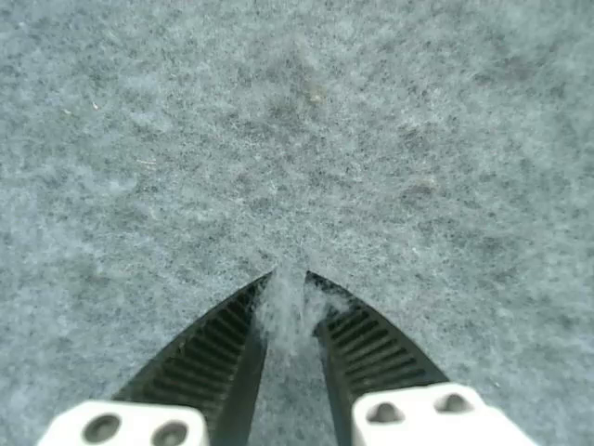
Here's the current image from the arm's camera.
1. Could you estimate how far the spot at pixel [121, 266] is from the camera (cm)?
Roughly 13.7 centimeters from the viewpoint.
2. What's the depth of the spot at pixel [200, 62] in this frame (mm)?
140 millimeters.
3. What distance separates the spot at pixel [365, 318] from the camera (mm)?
111 millimeters, roughly.
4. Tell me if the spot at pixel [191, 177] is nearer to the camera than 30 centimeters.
yes
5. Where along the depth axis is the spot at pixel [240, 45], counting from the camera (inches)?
I'd estimate 5.5 inches.
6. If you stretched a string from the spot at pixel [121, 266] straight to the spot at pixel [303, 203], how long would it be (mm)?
Looks like 63 millimeters.
